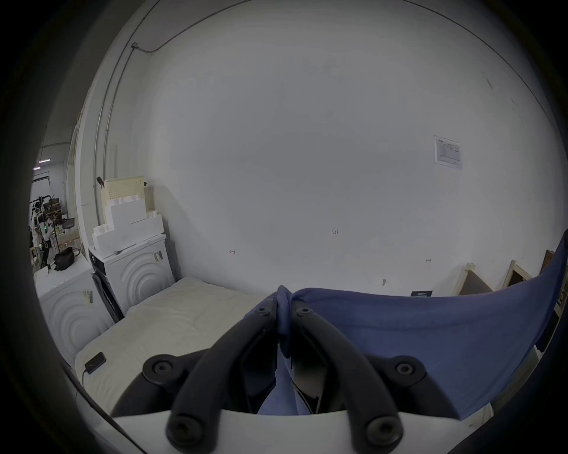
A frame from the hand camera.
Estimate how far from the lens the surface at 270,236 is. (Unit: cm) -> It's roughly 97cm from the lens.
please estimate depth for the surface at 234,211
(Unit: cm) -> Approximately 100cm.
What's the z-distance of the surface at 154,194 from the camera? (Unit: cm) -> Maybe 121cm.
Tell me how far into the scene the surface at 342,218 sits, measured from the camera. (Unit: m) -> Depth: 0.84m.
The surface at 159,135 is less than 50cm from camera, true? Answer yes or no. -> No.
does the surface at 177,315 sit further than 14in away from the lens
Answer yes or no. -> Yes.
